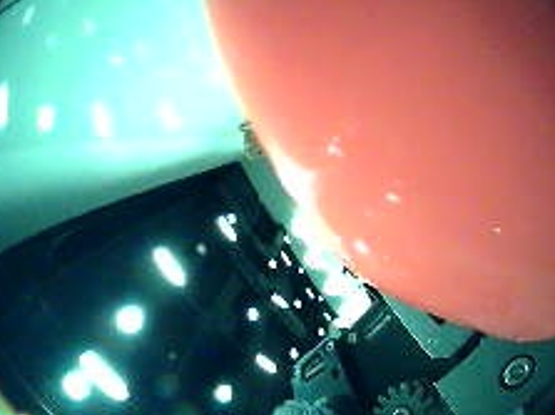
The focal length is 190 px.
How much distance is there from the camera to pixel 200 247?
3.729 m

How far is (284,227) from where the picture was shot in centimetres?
645.5

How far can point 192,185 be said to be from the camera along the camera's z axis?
4.446 m

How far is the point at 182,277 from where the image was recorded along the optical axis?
2781 millimetres

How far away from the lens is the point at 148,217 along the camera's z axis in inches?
122.34

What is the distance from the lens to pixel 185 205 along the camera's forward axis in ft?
13.030

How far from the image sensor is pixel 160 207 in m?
3.427
